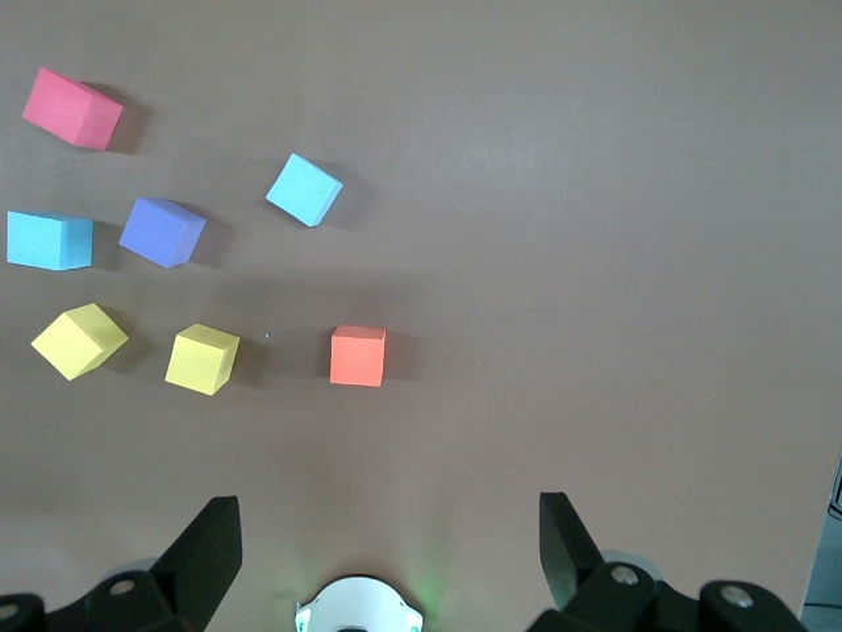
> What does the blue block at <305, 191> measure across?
Approximately 65mm
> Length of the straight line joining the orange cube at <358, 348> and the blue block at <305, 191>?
Approximately 192mm
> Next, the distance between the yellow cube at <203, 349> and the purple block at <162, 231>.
Approximately 145mm
